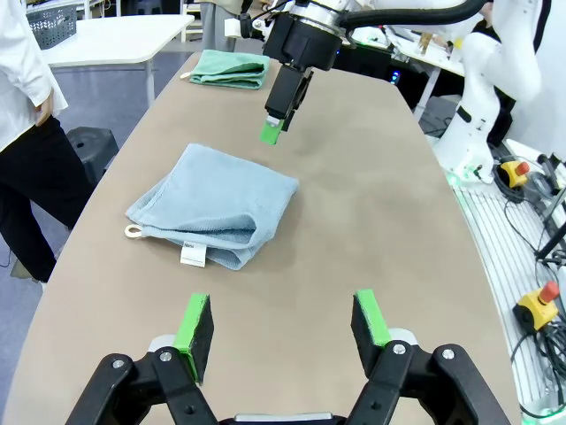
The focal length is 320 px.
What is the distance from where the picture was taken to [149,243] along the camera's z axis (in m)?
0.374

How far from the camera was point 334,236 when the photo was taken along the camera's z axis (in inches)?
16.89

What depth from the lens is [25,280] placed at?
3.736 ft

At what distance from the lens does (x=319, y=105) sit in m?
0.678

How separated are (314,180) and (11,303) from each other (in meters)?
1.459

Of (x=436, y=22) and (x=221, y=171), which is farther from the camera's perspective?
(x=221, y=171)

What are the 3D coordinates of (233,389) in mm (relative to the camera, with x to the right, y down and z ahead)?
(-46, 164, 276)

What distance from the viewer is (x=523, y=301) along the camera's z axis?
1.715 feet

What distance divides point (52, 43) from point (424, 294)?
1.341 metres

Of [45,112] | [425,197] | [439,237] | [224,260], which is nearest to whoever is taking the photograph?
[224,260]

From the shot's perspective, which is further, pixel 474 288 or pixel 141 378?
pixel 474 288

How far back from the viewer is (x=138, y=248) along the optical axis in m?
0.366

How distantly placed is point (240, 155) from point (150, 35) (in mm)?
769

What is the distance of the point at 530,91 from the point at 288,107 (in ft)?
2.017

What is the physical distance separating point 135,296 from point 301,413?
0.700 feet

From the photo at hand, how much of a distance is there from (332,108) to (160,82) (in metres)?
2.323

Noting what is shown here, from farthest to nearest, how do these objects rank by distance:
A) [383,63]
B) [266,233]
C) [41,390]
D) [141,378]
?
[383,63] → [266,233] → [41,390] → [141,378]

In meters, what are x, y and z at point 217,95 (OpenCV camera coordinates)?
(-0.139, -0.264, 0.648)

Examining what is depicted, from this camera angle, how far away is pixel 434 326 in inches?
13.93

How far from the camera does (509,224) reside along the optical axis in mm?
747

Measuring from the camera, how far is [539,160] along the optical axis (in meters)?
0.897

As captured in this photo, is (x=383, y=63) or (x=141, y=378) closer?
(x=141, y=378)

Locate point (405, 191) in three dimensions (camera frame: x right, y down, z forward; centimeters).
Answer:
(21.3, -4.5, 52.3)
